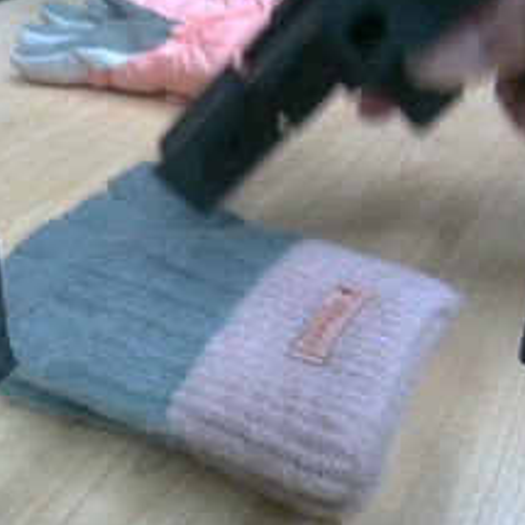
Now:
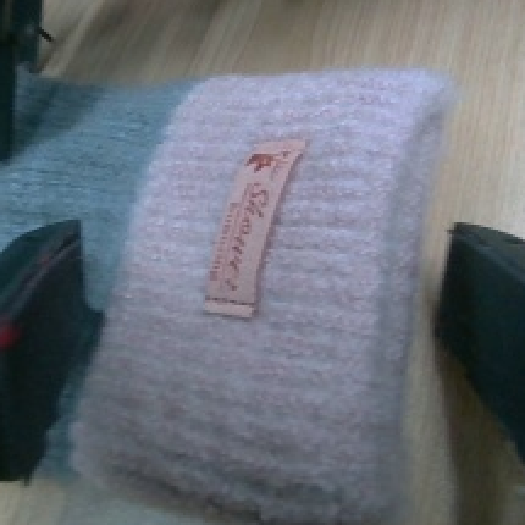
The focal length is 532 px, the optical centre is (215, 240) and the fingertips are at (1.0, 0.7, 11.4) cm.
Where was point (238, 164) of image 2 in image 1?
[329, 288]
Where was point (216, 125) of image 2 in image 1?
[319, 264]
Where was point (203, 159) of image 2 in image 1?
[307, 278]
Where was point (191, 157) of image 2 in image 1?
[299, 274]
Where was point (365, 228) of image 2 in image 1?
[399, 342]
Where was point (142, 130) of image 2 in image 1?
[268, 249]
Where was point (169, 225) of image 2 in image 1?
[275, 305]
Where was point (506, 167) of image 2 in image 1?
[474, 371]
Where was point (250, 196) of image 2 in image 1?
[336, 305]
